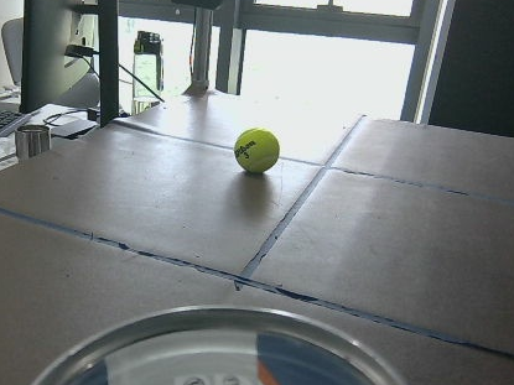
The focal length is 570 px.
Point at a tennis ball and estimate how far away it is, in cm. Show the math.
Location: (257, 149)
Endpoints: (234, 150), (279, 150)
Span in pixels = 279 - 234 = 45 px
True span ≈ 6.5 cm
Distance = focal length · true span / span in pixels = 570 · 6.5 / 45 = 82.3 cm
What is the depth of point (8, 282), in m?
0.548
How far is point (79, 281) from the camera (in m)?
0.558
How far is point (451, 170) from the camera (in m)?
0.944
